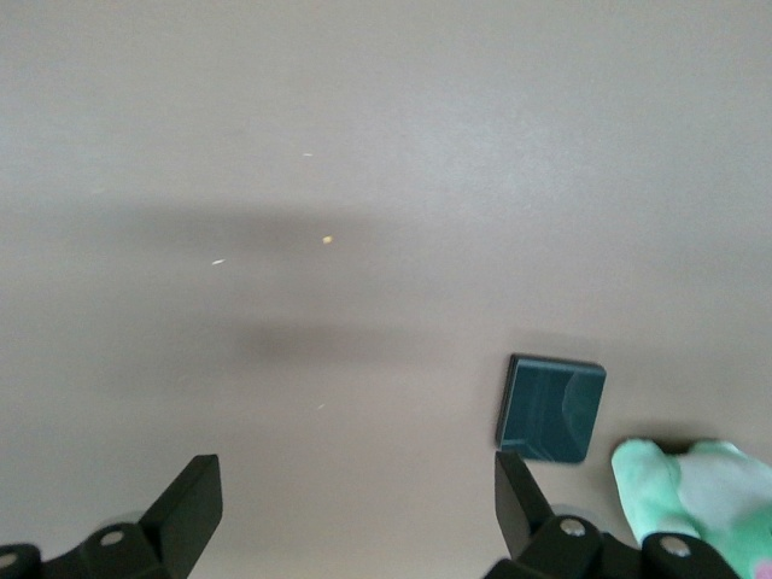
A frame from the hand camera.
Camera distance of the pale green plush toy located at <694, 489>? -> ~307 millimeters
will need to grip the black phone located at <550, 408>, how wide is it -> ~75 millimeters
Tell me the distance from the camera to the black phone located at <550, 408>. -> ~365 millimeters
